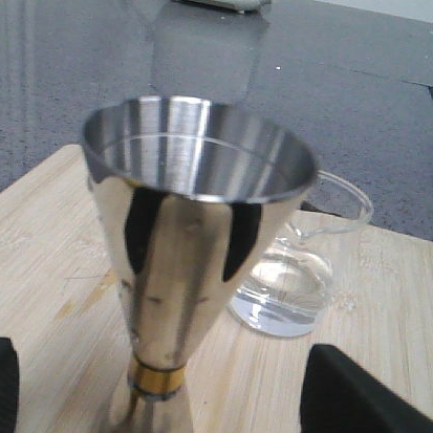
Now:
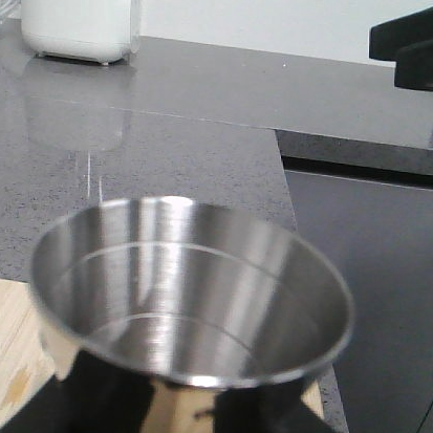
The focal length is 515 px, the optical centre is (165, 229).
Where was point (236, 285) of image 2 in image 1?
moved
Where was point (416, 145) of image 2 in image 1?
out of view
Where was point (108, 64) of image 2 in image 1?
[244, 12]
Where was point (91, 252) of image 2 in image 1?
moved
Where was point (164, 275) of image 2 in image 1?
moved
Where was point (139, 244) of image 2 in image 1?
moved
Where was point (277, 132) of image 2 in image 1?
[430, 89]
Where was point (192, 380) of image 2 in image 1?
moved
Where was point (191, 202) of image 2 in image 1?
moved
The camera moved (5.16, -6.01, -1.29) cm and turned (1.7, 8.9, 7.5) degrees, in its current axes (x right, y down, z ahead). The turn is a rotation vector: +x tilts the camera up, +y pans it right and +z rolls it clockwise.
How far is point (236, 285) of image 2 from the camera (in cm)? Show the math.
In image 1: it moved, so can't triangulate
Depth ≈ 11.5 cm
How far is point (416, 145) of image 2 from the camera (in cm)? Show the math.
In image 1: out of view, so can't triangulate
Depth ≈ 75.9 cm
